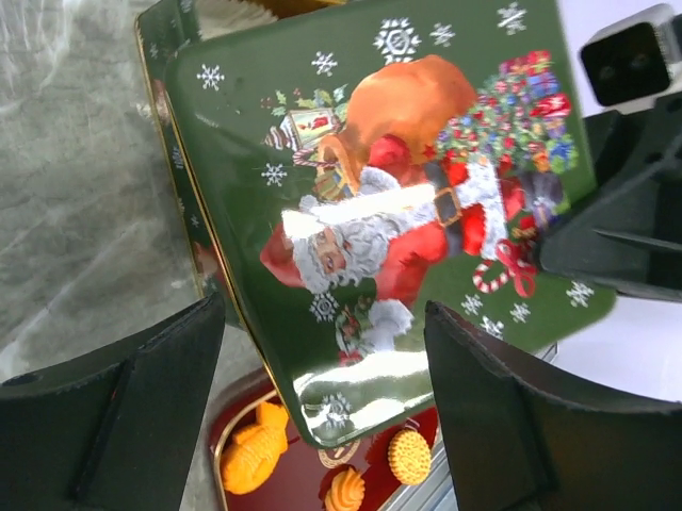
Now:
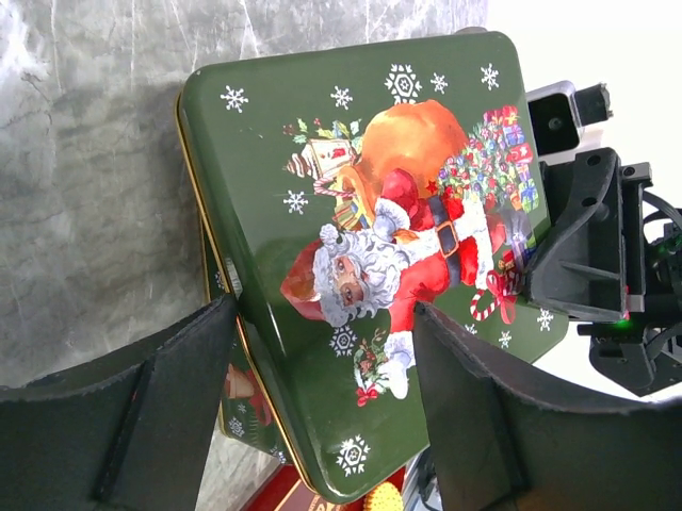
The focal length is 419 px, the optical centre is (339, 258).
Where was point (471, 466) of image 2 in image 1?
on the gripper
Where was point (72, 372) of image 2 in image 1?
on the gripper
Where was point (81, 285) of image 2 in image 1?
[135, 123]
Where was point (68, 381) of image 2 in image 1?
on the gripper
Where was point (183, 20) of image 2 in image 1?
out of view
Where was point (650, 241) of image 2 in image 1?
out of view
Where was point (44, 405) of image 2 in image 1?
on the gripper
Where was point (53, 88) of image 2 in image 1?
out of view
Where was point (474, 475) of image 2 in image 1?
on the gripper
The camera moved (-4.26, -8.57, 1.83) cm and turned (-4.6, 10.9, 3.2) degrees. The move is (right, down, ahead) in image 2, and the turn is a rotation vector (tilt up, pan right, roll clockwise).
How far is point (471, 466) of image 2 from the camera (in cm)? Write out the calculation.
Match in image 1: it moves with the camera, so can't triangulate
Depth by eye: about 8.3 cm
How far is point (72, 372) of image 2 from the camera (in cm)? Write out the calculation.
Match in image 1: it moves with the camera, so can't triangulate
Depth by eye: about 8.1 cm
